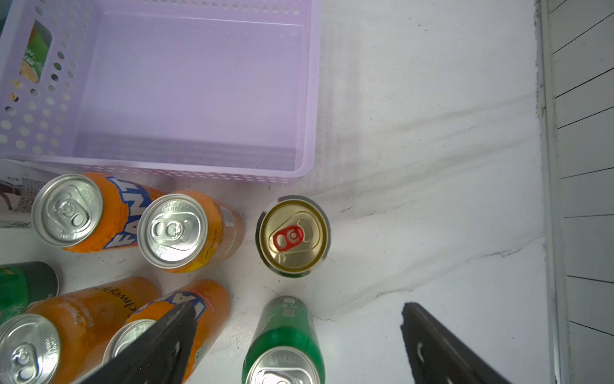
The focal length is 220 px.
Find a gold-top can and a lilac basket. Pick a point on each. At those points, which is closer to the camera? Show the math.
Gold-top can: pixel (293, 234), depth ≈ 17.2 cm
Lilac basket: pixel (185, 171), depth ≈ 22.3 cm
Compare the depths: 17.2 < 22.3
Closer to the camera: gold-top can
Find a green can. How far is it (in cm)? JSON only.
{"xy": [286, 332], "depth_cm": 17.2}
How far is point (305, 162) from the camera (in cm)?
21.6
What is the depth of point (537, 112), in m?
0.33
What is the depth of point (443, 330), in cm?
7.5
